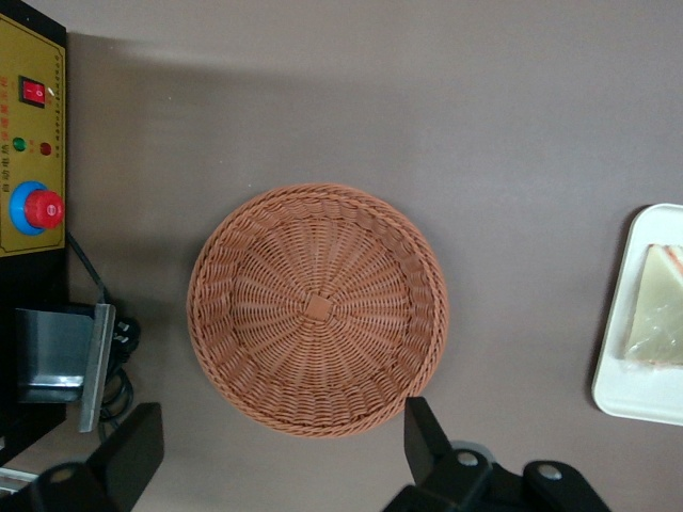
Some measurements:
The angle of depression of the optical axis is 83 degrees.
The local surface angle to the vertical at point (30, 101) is 4 degrees.
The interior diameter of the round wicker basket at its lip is 0.27 m.
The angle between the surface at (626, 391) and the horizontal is 1 degree.
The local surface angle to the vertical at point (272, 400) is 34 degrees.
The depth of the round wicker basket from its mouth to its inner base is 0.04 m.
